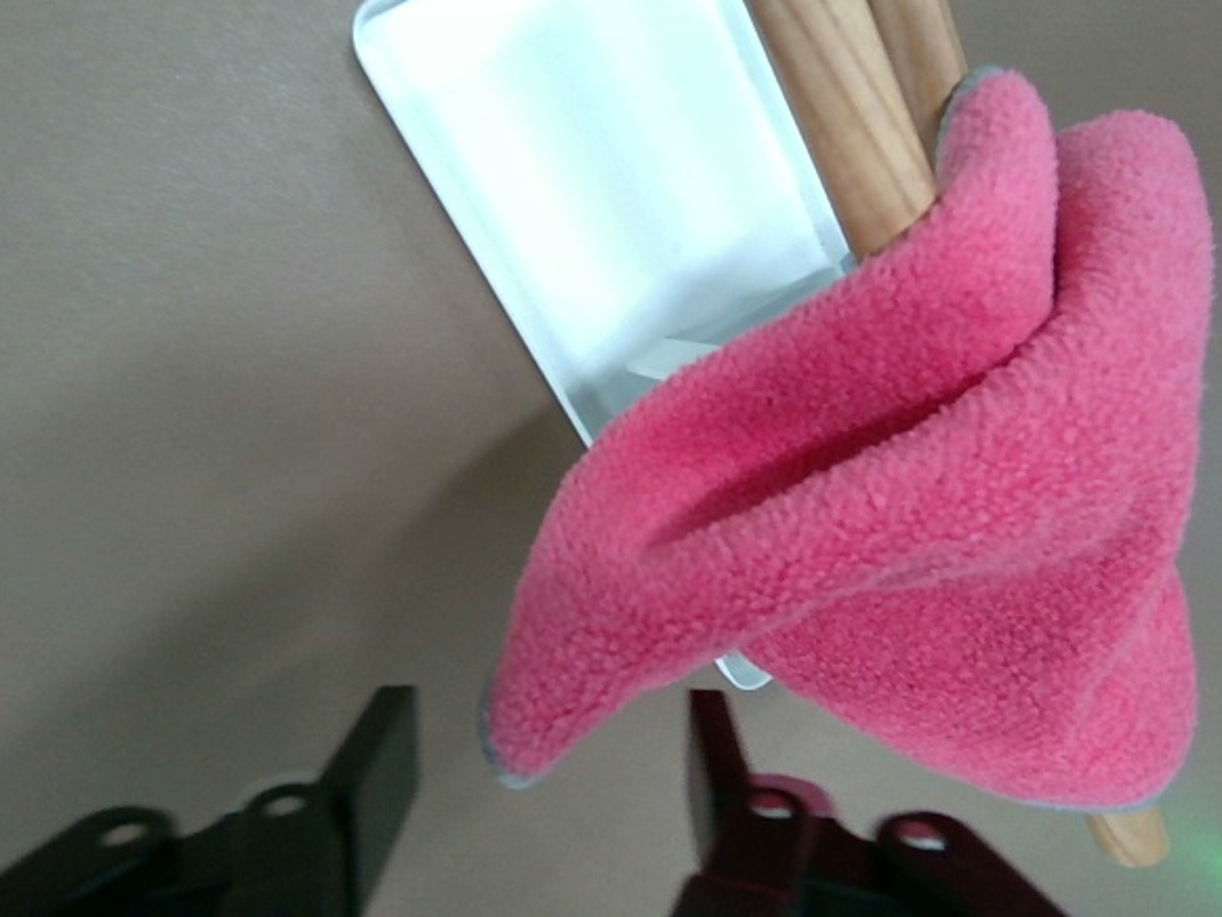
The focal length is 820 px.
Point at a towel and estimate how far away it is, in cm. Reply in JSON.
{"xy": [937, 497], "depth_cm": 11.2}
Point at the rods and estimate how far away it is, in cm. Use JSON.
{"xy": [827, 57], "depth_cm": 10.9}
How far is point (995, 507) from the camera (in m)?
0.114
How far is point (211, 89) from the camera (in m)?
0.197
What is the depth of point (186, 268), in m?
0.201
